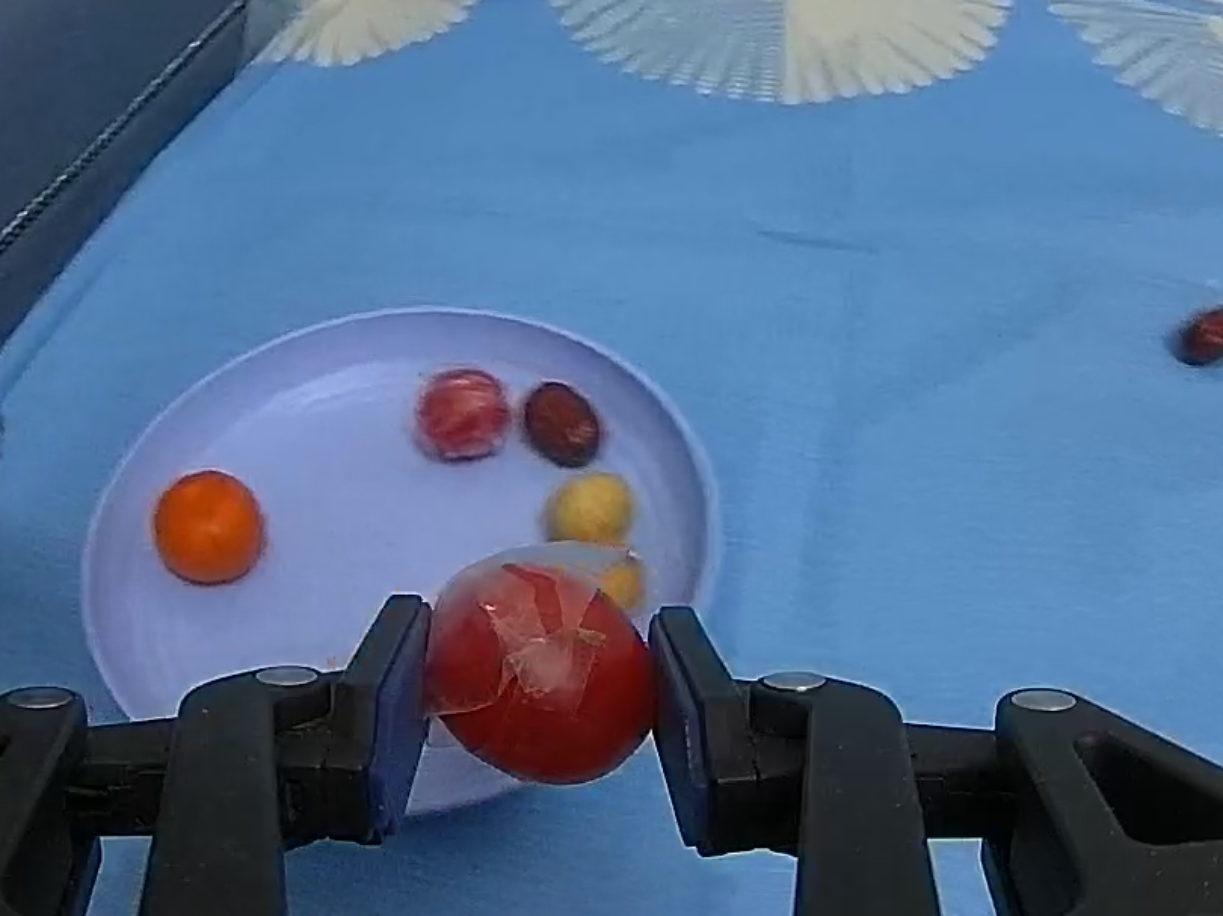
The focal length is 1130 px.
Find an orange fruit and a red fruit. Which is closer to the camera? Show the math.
Orange fruit: pixel (204, 527), depth ≈ 34.3 cm
Red fruit: pixel (539, 676), depth ≈ 12.5 cm
Depths: 12.5 < 34.3
Closer: red fruit
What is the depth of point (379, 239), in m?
0.495
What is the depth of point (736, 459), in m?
0.383
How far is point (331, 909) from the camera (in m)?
0.273
